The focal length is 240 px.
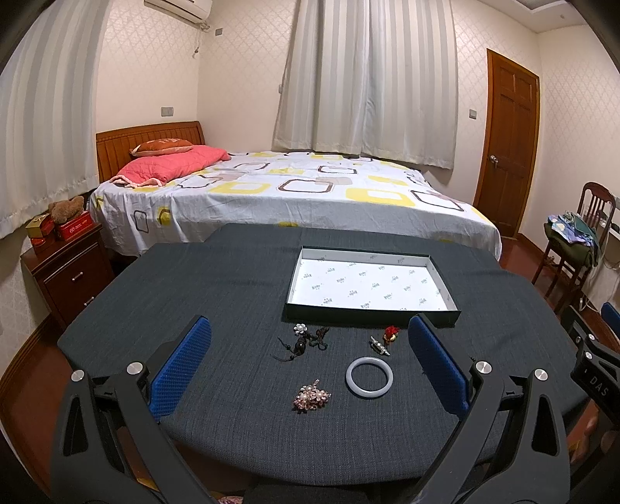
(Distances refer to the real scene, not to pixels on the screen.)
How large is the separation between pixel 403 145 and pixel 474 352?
1.94 m

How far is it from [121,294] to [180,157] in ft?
3.86

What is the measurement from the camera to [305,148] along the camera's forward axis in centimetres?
203.7

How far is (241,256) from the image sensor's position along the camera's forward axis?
58.4 centimetres

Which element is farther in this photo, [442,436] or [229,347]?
[229,347]

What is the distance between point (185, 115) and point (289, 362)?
2427mm

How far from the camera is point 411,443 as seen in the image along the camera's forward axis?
20.6cm

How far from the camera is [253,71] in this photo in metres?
1.77

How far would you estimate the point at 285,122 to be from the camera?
1932 millimetres

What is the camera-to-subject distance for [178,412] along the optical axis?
0.23 meters

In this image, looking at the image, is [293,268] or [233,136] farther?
[233,136]

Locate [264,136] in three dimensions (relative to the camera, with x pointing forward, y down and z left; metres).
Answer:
(2.073, -1.091, 0.443)

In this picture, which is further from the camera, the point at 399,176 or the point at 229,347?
the point at 399,176

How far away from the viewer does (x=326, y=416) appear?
0.25 m

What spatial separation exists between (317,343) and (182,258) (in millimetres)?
420

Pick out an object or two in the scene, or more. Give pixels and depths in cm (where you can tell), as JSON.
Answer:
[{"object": "white bangle", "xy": [369, 377]}, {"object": "dark table", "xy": [217, 279], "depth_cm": 49.6}, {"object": "black cord necklace", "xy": [304, 343]}, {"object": "nightstand", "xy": [66, 268]}, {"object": "pink bead brooch", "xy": [311, 396], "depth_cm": 26.8}, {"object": "open white-lined box", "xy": [370, 283], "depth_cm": 50.5}]

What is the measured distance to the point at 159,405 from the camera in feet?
0.19

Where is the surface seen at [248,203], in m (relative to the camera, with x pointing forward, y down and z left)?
(0.844, -0.171, 0.226)
